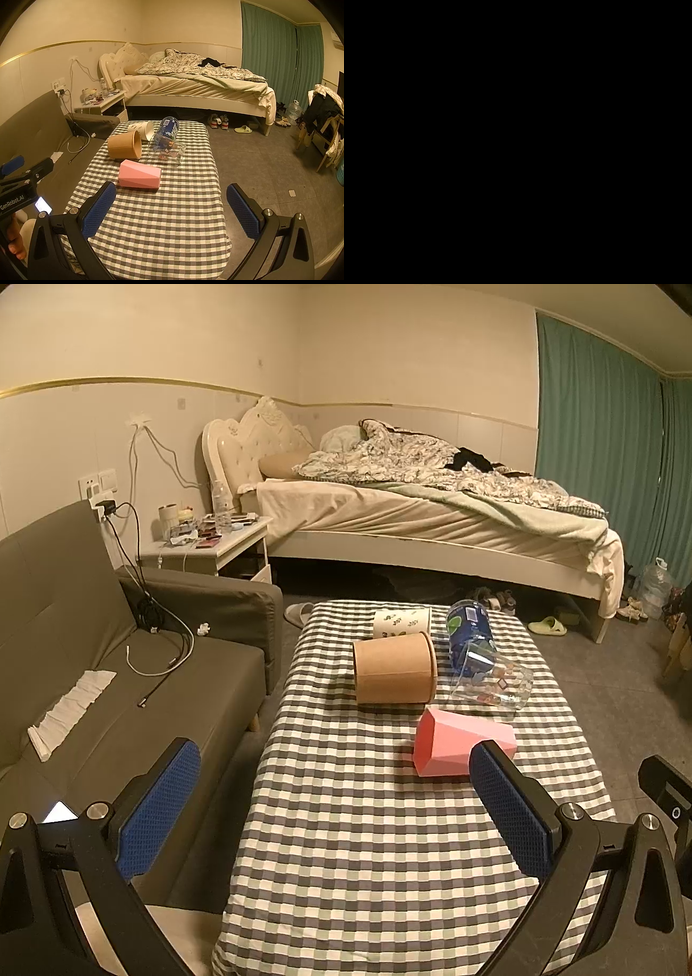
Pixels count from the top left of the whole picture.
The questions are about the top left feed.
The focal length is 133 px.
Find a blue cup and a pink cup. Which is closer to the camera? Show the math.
Blue cup: at (169, 129), depth ≈ 42.0 cm
Pink cup: at (139, 177), depth ≈ 28.8 cm
Comparison: 28.8 < 42.0
Closer: pink cup
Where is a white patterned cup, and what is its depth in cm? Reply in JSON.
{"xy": [142, 129], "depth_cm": 43.9}
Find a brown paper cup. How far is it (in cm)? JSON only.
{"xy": [125, 148], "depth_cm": 35.3}
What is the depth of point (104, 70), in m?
1.241
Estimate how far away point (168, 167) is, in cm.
37.3
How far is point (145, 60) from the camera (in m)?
2.200
